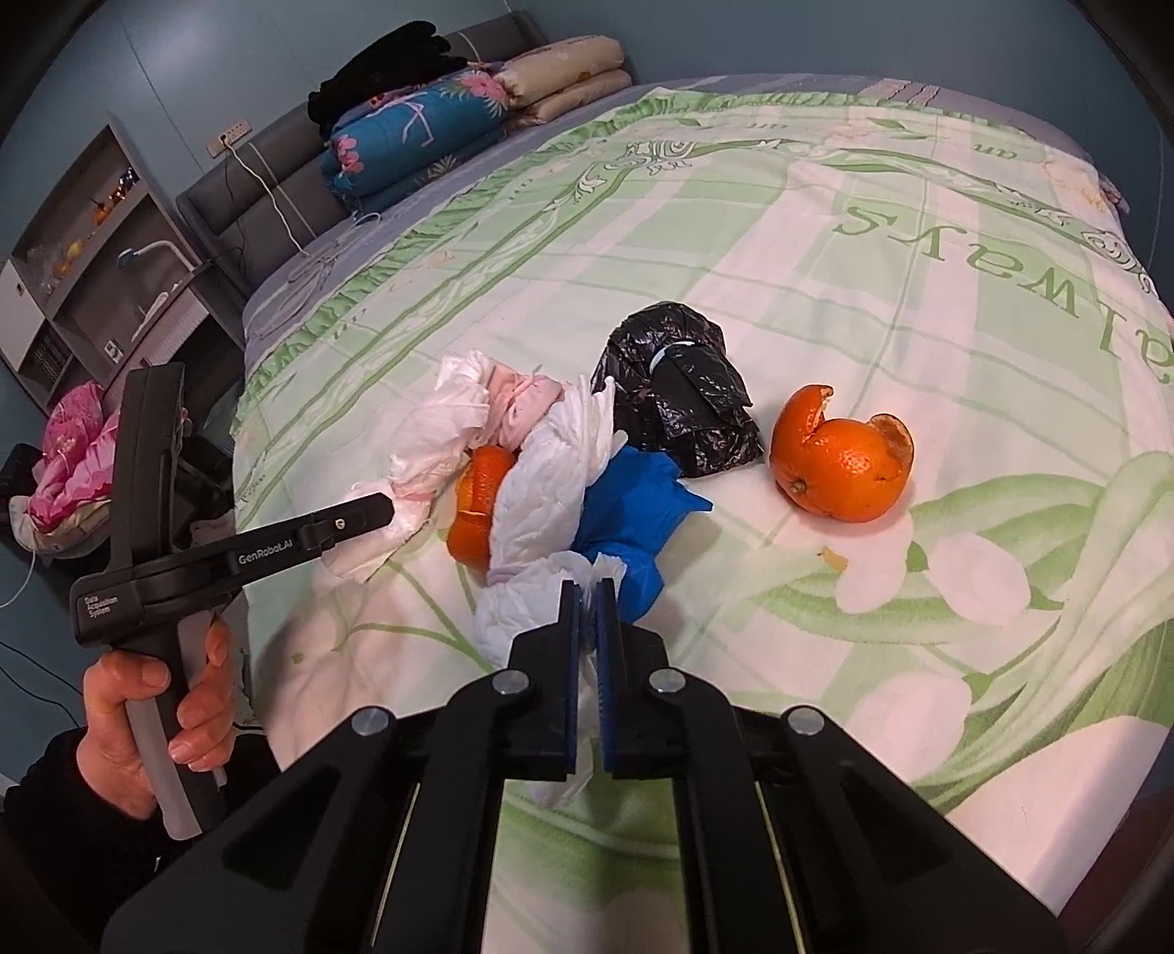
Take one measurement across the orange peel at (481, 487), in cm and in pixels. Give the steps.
Physical size ~ 5.8 cm
Edge pixels: (462, 564), (493, 444)
Size in the image = sqrt((493 - 462)**2 + (564 - 444)**2) = 124 px
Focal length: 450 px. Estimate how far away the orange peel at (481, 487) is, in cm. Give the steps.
Depth = focal length * physical size / size in the image = 450 * 5.8 / 124 = 21.0 cm
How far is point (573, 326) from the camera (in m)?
0.33
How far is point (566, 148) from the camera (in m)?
0.75
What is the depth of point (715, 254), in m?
0.32
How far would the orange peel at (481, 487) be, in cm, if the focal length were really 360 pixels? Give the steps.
Depth = focal length * physical size / size in the image = 360 * 5.8 / 124 = 16.8 cm
